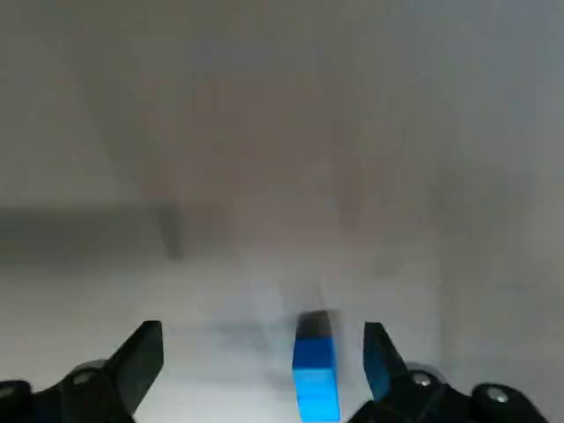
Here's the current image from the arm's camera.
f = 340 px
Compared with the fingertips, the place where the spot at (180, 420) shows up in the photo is lower.
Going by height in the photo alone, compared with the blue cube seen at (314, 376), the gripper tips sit higher.
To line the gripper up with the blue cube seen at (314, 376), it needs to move 2 centimeters right.
